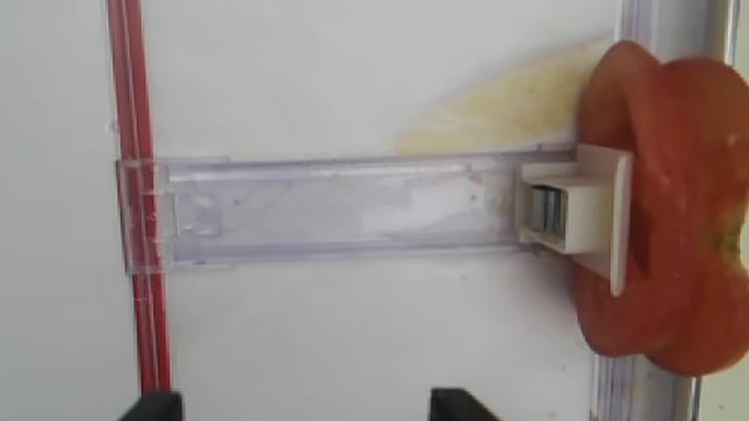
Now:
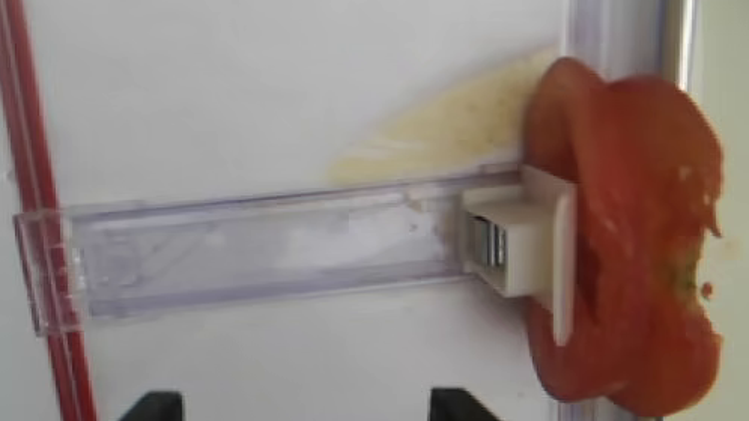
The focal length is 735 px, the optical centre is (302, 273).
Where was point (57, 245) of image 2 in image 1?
[150, 192]
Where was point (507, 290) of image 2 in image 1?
[566, 248]
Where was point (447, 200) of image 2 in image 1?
[505, 174]
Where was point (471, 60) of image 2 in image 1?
[536, 47]
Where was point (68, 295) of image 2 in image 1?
[155, 240]
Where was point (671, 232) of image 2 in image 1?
[719, 192]
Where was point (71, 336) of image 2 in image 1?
[154, 278]
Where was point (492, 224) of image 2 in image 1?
[552, 189]
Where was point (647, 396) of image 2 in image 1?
[690, 353]
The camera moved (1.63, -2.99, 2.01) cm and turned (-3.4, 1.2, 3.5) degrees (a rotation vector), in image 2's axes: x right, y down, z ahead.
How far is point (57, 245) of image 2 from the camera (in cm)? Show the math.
Match in image 1: (150, 192)
Lens distortion: small
With the camera's turn undone = (150, 192) rotated by (3.4, -1.2, -3.5) degrees = (127, 157)
Shift in y = 157 − 245 = -88 px
Pixels from centre = 157 − 273 = -116 px
Depth = (focal length × move down − pixels from centre × move ahead) / shift = (735 × (-2.99) − (-116) × 2.01) / (-88) = (-2197.65 − (-233.16)) / (-88) = -1964.49 / (-88) = 22.3 cm
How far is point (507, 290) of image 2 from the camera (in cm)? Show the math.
Match in image 1: (566, 248)
Lens distortion: small
With the camera's turn undone = (566, 248) rotated by (3.4, -1.2, -3.5) degrees = (547, 189)
Shift in y = 189 − 290 = -101 px
Pixels from centre = 189 − 273 = -84 px
Depth = (focal length × move down − pixels from centre × move ahead) / shift = (735 × (-2.99) − (-84) × 2.01) / (-101) = (-2197.65 − (-168.84)) / (-101) = -2028.81 / (-101) = 20.1 cm
